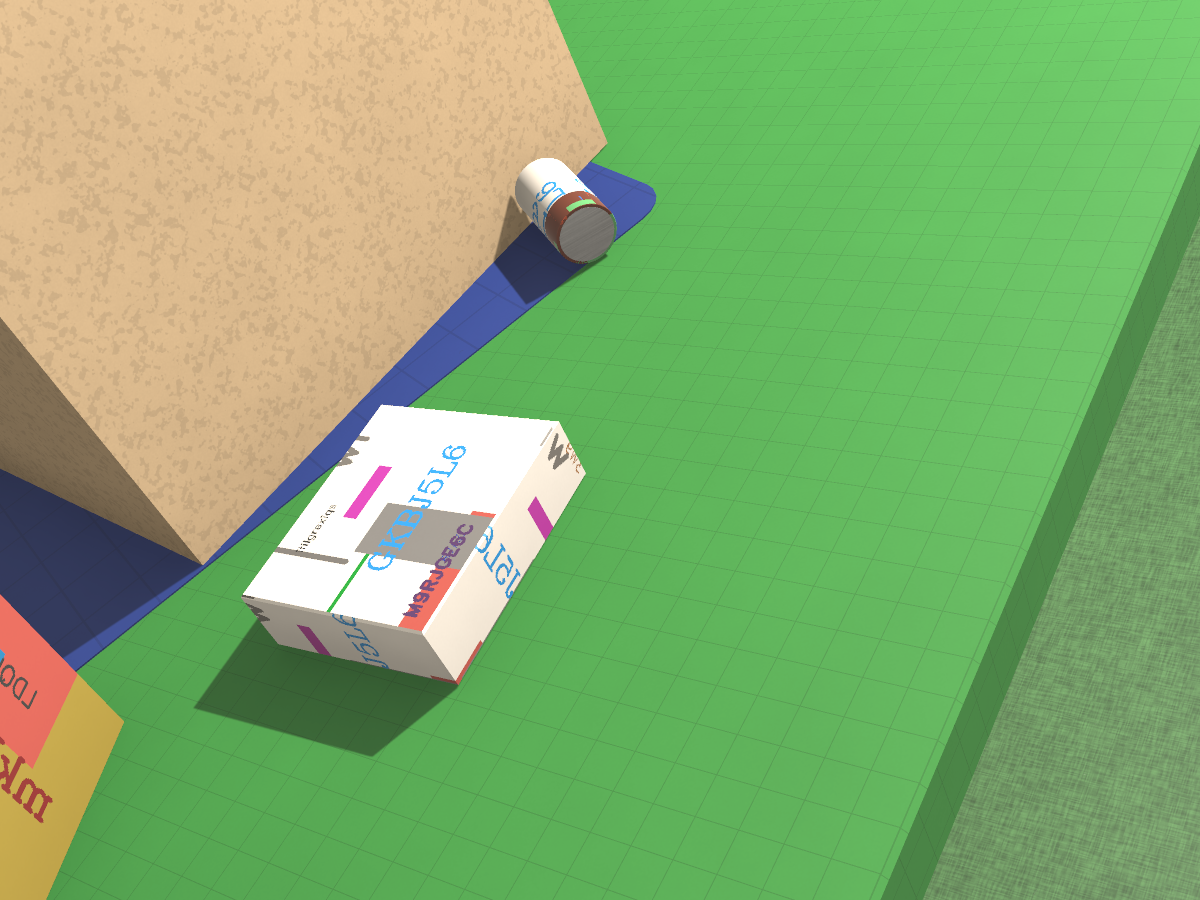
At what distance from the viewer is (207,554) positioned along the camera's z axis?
0.541m

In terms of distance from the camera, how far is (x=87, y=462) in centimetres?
53.4

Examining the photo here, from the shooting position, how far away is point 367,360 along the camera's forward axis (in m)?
0.578

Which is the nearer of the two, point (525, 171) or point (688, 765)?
point (688, 765)

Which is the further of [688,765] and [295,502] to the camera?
[295,502]

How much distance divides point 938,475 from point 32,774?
0.293 m

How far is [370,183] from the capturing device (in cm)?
56.0

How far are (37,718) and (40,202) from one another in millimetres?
163

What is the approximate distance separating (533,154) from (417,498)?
0.201 metres

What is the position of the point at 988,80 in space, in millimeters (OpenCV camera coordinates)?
(155, -147, 583)

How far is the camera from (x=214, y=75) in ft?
1.640

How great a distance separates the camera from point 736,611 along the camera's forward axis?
1.425 feet

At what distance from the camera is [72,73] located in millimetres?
462

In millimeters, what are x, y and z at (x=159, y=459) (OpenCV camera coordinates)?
(-156, 3, 517)

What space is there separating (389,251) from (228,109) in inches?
3.58

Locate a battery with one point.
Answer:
(565,210)

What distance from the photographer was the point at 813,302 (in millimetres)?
523

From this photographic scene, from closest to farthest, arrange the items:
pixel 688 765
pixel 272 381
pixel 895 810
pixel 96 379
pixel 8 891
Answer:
1. pixel 895 810
2. pixel 688 765
3. pixel 8 891
4. pixel 96 379
5. pixel 272 381
